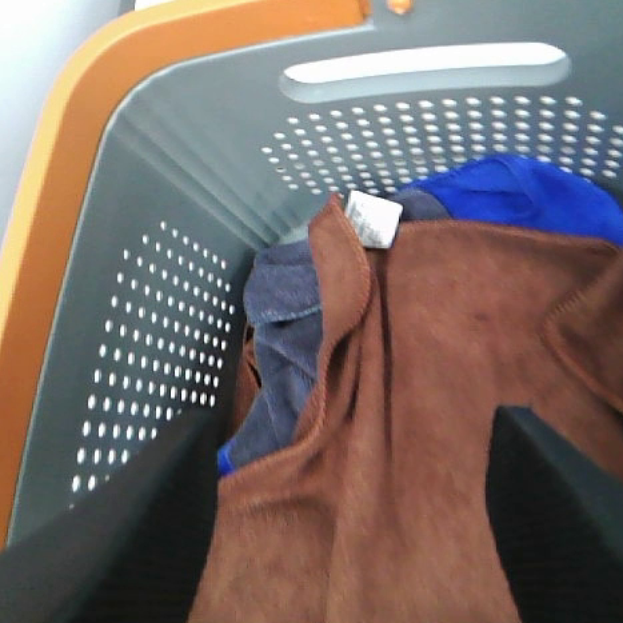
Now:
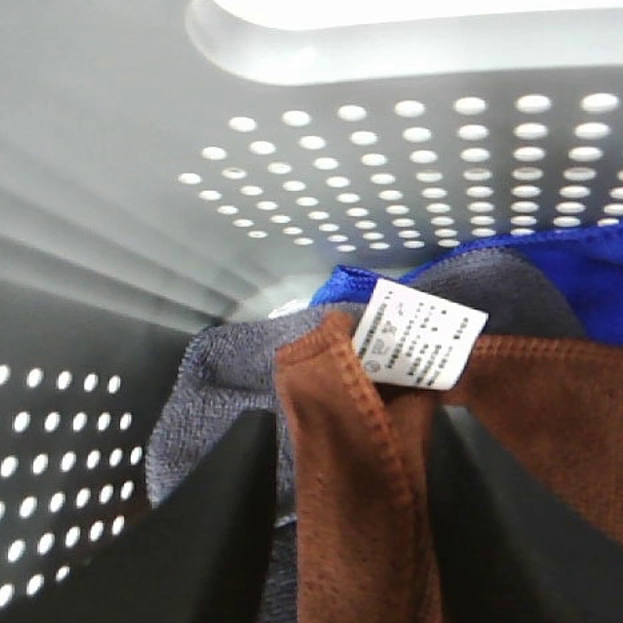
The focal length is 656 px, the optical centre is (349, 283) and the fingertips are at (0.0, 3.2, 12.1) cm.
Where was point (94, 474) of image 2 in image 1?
[215, 309]
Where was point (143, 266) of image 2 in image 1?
[239, 202]
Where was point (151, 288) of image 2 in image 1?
[241, 218]
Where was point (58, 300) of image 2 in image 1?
[202, 209]
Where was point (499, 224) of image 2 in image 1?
[411, 174]
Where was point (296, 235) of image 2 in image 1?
[313, 186]
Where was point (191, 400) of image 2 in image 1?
[264, 268]
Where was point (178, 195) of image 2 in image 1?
[259, 160]
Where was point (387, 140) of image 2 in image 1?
[351, 125]
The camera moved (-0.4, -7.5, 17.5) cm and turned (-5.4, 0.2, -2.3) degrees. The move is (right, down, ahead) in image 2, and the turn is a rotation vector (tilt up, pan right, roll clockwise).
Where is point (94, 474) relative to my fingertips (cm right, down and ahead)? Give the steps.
Same point in image 1: (215, 309)
Lens distortion: small
Corrected for the turn = (215, 309) rotated by (5.4, -0.2, 2.3) degrees = (213, 242)
Shift in y = 242 - 474 = -232 px
Pixels from centre = 242 - 283 = -41 px
Depth = (focal length · move down - pixels from centre · move ahead) / shift = (656 · (-7.5) - (-41) · 17.5) / (-232) = (-4920 - (-717.5)) / (-232) = -4202.5 / (-232) = 18.1 cm
Right of the camera = (x - centre x) · depth / focal length = (94 - 349) · 18.1 / 656 = -7.0 cm
Down from the camera = (y - centre y) · depth / focal length = (474 - 283) · 18.1 / 656 = 5.3 cm
From the fingertips = (right, down, depth) - fingertips = (-7.0, 5.3, 18.1) - (0.0, 3.2, 12.1) = (-7.0, 2.1, 6.0) cm
Between the fingers? no
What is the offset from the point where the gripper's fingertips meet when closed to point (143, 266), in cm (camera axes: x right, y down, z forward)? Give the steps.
Same point in image 1: (239, 202)
Lens distortion: small
Corrected for the turn = (239, 202) rotated by (5.4, -0.2, 2.3) degrees = (239, 134)
Shift in y = 134 - 266 = -132 px
Pixels from centre = 134 - 283 = -149 px
Depth = (focal length · move down - pixels from centre · move ahead) / shift = (656 · (-7.5) - (-149) · 17.5) / (-132) = (-4920 - (-2607.5)) / (-132) = -2312.5 / (-132) = 17.5 cm
Right of the camera = (x - centre x) · depth / focal length = (143 - 349) · 17.5 / 656 = -5.5 cm
Down from the camera = (y - centre y) · depth / focal length = (266 - 283) · 17.5 / 656 = -0.5 cm
From the fingertips = (right, down, depth) - fingertips = (-5.5, -0.5, 17.5) - (0.0, 3.2, 12.1) = (-5.5, -3.7, 5.4) cm
Between the fingers? no
